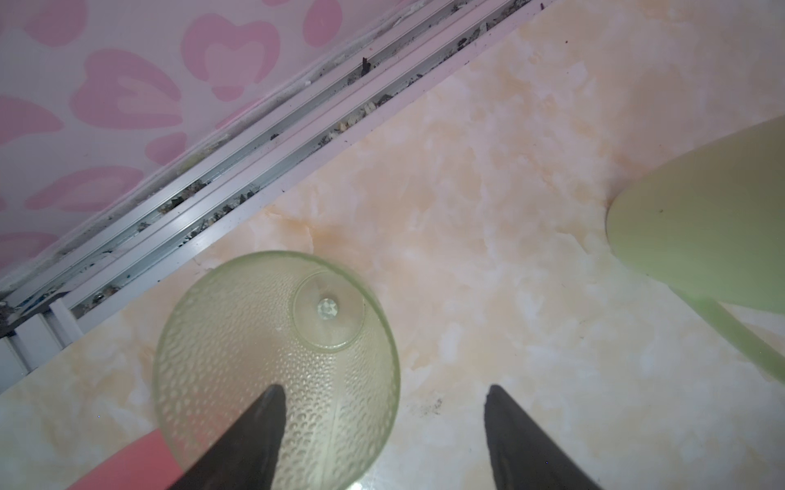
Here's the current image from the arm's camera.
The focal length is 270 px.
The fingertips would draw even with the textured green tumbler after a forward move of 5.6 cm.
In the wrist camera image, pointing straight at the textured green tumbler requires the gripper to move up.
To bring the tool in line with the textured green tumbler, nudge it right.
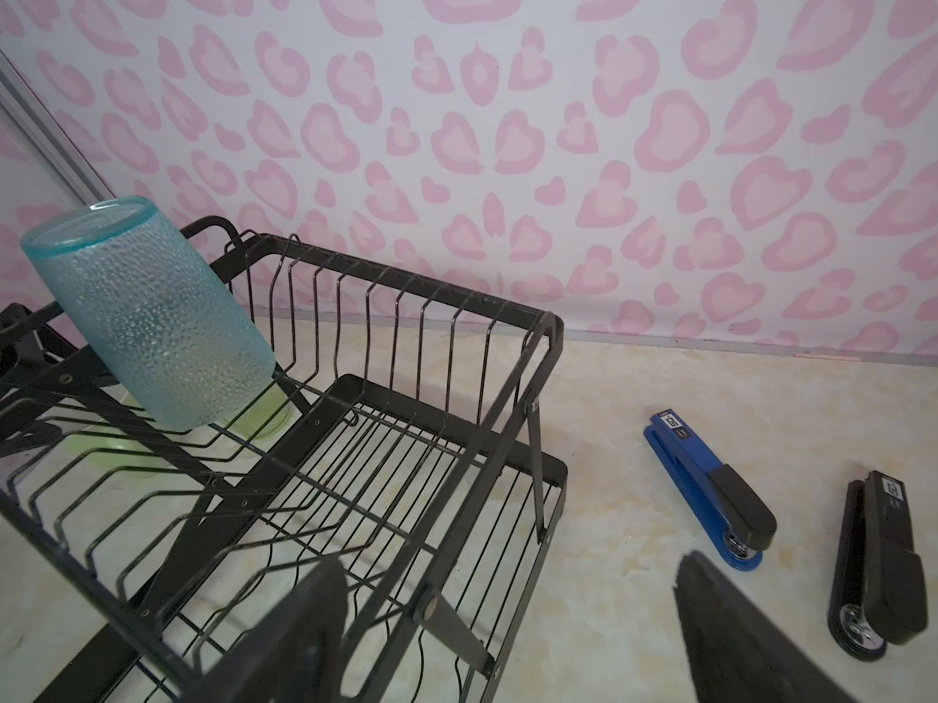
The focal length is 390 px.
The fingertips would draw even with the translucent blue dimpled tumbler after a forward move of 14.3 cm.
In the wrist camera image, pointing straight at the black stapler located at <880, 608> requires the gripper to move down.
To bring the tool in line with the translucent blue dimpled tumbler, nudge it left.
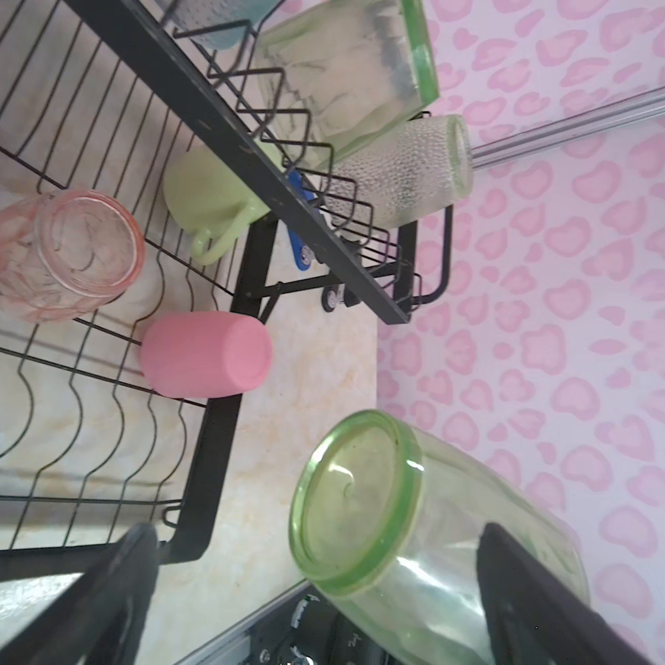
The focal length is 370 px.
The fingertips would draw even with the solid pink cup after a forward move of 20.1 cm.
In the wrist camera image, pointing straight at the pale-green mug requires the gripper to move up.
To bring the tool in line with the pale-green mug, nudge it left.
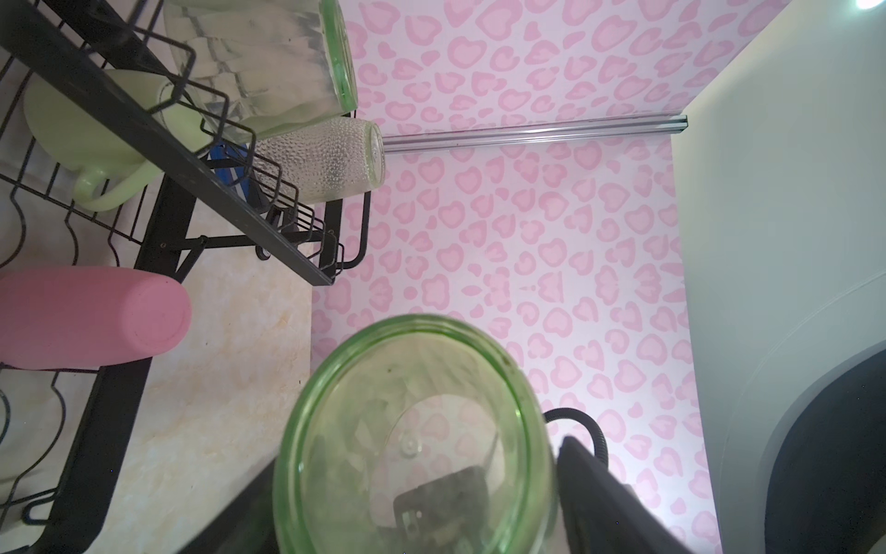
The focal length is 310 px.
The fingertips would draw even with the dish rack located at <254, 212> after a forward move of 11.5 cm.
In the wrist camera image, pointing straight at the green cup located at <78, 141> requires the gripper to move up.
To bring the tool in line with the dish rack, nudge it left.
